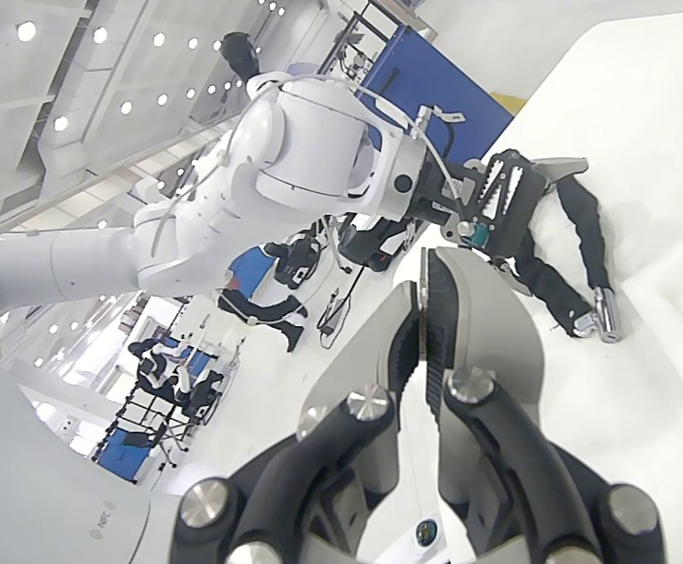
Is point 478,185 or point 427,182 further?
point 427,182

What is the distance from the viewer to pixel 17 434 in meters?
0.454

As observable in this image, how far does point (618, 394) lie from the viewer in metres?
0.308

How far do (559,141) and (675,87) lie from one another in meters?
0.176

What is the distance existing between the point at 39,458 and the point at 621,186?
2.154 ft

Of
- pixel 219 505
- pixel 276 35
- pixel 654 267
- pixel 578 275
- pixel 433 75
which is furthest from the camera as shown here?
pixel 276 35

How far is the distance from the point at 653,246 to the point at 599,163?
0.174 metres

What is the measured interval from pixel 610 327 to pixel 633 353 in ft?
0.105

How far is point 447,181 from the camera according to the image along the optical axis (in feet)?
1.056

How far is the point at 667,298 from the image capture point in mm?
303

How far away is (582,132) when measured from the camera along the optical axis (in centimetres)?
52.7

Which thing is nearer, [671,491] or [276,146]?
[671,491]

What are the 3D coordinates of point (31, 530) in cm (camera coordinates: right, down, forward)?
(-25.5, 21.1, 42.5)

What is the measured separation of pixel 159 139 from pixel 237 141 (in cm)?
663.8

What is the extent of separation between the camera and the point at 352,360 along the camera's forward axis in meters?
0.099

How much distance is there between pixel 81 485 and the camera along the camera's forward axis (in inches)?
18.87

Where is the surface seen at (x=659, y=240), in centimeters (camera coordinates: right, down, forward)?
(30.4, -4.0, 33.5)

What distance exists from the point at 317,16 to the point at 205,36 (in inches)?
62.59

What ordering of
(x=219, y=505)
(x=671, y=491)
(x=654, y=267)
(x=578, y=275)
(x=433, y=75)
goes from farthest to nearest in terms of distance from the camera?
(x=433, y=75)
(x=578, y=275)
(x=654, y=267)
(x=671, y=491)
(x=219, y=505)

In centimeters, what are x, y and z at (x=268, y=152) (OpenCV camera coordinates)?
(-5.6, -10.9, 35.8)

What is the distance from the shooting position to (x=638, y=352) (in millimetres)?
308

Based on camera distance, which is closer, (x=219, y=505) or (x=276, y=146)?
(x=219, y=505)

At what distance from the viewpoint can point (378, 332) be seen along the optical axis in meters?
0.104
